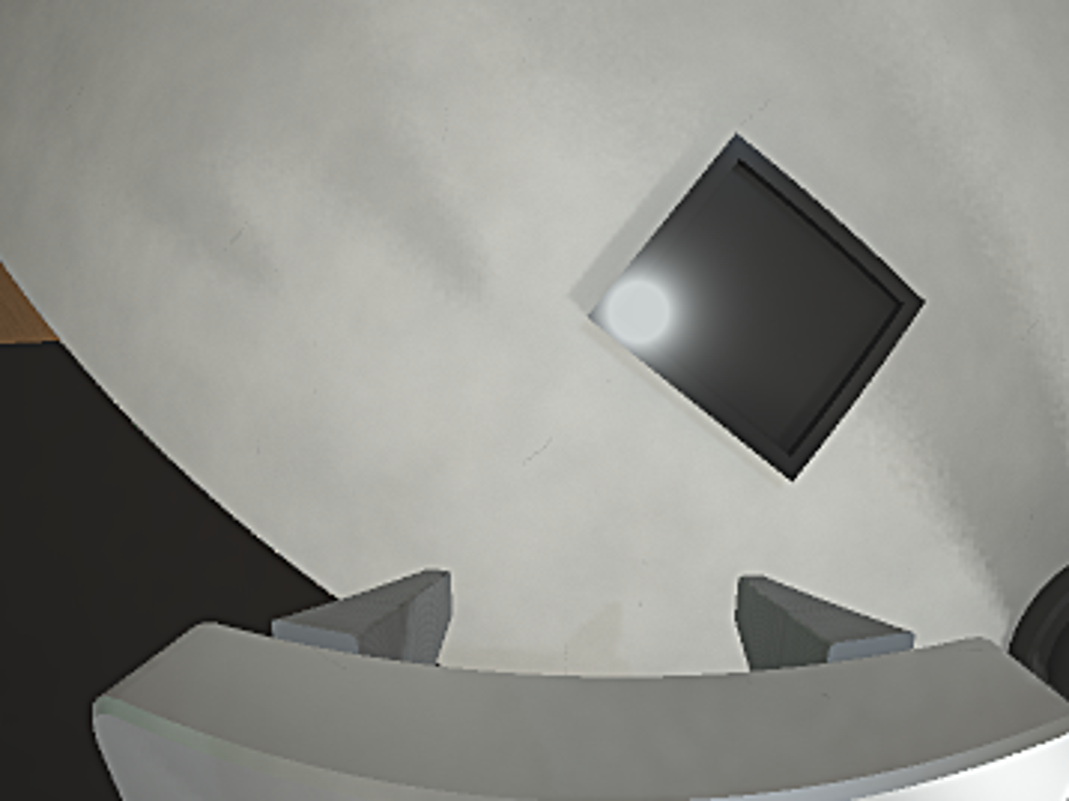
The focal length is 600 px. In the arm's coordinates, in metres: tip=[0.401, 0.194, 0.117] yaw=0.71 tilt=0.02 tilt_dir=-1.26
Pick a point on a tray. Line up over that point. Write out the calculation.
Tray: pixel (759, 309)
Spot straight below the gripper: (598, 488)
Error right in the picture ≈ 0.063 m
Error up in the picture ≈ 0.074 m
Picture right, in the arm's axes = (cos(yaw), sin(yaw)) = (cos(0.71), sin(0.71)) = (0.758, 0.652)
Picture up, in the arm's axes = (-sin(yaw), cos(yaw)) = (-0.652, 0.758)
Move = error right * picture right + error up * picture up = 0.063 * (0.758, 0.652) + 0.074 * (-0.652, 0.758) = (0.000, 0.097) m
Target = tip + move = (0.401, 0.194) + (0.000, 0.097) = (0.401, 0.291) m
Distance to move = sqrt(0.000^2 + 0.097^2) = 0.097 m
Lined up before the move (within 0.02 m)? 0.097 >= 0.02, so no
